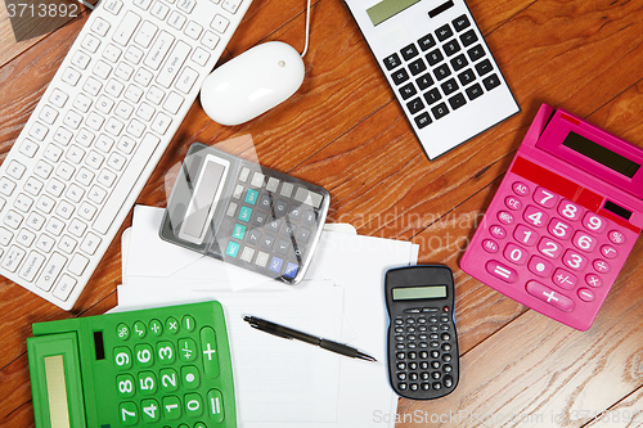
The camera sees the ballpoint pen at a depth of 76 centimeters.
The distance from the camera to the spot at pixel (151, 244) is 76 centimeters.
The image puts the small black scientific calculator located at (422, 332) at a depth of 76 centimeters.
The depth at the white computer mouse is 70 centimeters.
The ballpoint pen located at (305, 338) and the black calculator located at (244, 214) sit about 15 centimeters from each other.
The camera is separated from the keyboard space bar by 71 centimeters.
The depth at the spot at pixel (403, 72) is 74 centimeters.
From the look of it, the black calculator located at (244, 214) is 75 centimeters from the camera.
